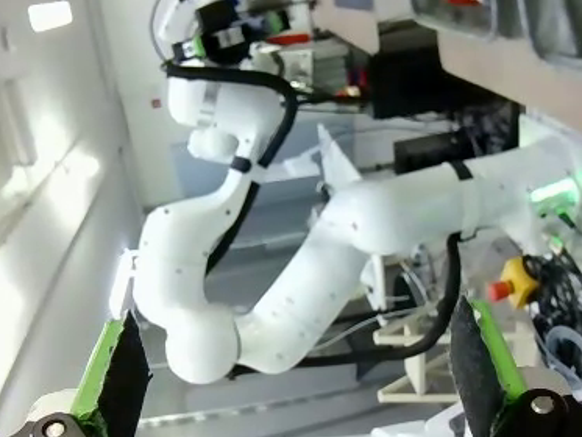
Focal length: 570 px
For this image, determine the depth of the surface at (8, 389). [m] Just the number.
2.48
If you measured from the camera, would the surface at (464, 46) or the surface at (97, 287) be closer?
surface at (464, 46)
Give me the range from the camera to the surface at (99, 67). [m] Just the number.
5.23
